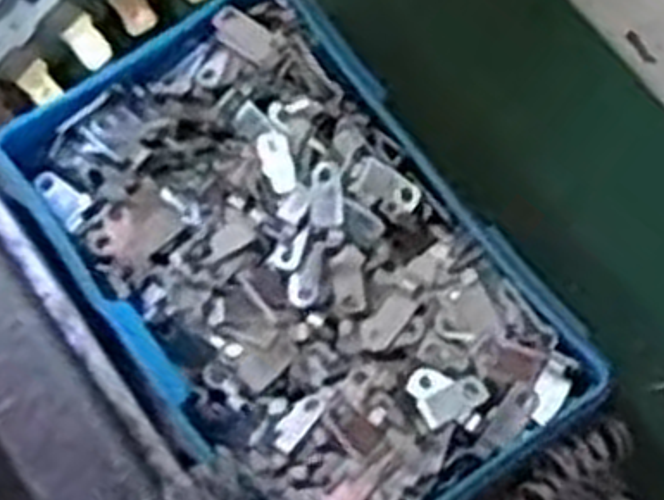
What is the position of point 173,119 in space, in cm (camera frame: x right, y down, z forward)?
(-3.2, -2.7, 28.6)

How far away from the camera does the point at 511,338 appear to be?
264mm

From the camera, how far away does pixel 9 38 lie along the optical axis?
30.5 cm

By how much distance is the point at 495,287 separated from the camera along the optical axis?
0.27 meters

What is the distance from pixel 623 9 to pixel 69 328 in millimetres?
136

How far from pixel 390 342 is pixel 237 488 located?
0.132 ft

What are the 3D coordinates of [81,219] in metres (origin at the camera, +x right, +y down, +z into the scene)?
(-0.050, -0.006, 0.281)

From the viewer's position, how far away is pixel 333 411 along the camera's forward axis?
26.5 cm

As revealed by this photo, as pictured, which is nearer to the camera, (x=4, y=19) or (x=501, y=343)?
(x=501, y=343)

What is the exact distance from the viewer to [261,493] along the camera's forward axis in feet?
0.85

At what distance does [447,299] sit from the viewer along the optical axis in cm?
27.0

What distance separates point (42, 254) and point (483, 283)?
3.44 inches

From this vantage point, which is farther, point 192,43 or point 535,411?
point 192,43

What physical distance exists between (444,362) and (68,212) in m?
0.08

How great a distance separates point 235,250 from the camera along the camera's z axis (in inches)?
11.09

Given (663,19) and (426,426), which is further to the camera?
(663,19)

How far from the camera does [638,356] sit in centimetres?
27.9

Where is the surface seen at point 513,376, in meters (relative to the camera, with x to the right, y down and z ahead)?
(0.034, 0.024, 0.261)

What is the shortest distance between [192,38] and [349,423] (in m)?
0.09

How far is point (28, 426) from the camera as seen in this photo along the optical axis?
0.853 ft
